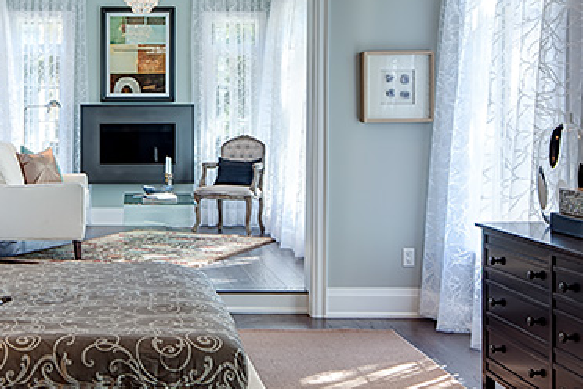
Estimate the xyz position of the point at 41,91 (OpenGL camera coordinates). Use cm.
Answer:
(-260, 107, -857)

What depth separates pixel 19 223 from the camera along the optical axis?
622 centimetres

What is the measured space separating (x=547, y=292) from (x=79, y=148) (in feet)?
20.3

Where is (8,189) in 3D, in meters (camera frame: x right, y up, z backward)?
(-2.13, 0.03, -6.19)

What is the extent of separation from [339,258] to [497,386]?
1.39m

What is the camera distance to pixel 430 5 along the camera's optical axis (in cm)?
530

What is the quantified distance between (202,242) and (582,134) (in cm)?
445

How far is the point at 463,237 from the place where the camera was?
16.7 feet

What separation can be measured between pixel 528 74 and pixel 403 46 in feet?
3.46

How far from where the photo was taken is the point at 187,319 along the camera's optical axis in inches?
116

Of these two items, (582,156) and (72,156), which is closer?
(582,156)

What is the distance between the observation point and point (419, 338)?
4976 millimetres

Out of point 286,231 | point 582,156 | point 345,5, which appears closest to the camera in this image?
point 582,156

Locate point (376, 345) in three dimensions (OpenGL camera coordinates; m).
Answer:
(0.43, -0.80, -4.73)

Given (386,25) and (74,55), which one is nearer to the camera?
(386,25)

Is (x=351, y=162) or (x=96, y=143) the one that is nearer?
(x=351, y=162)

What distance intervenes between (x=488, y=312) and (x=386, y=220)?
4.64 ft

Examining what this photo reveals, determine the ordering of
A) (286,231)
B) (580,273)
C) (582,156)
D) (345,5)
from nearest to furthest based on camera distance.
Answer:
(580,273) → (582,156) → (345,5) → (286,231)

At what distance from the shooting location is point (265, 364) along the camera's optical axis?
14.0 ft

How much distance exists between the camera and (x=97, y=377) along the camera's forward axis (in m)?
2.61

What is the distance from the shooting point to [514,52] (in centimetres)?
455

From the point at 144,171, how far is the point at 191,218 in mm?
811

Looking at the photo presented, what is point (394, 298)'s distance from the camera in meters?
5.41
